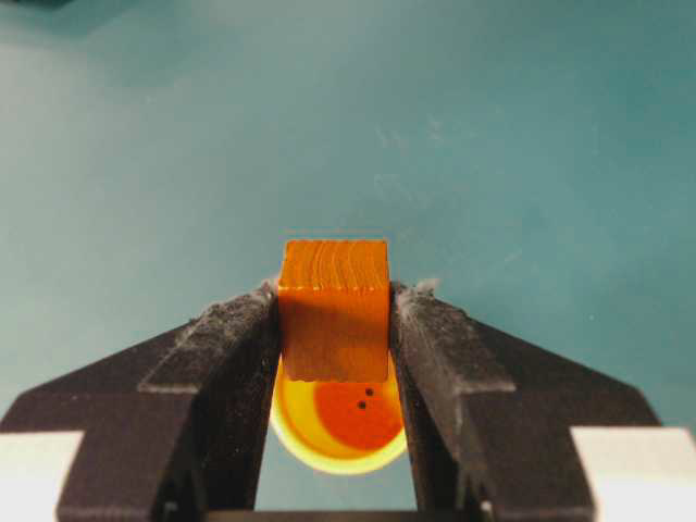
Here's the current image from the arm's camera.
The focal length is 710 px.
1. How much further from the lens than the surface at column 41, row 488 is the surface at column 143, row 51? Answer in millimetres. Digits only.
285
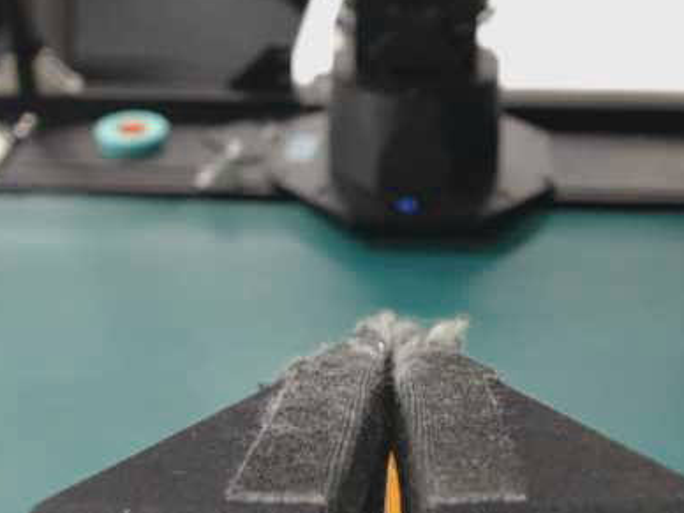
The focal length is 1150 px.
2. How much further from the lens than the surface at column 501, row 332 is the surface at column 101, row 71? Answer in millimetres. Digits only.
986
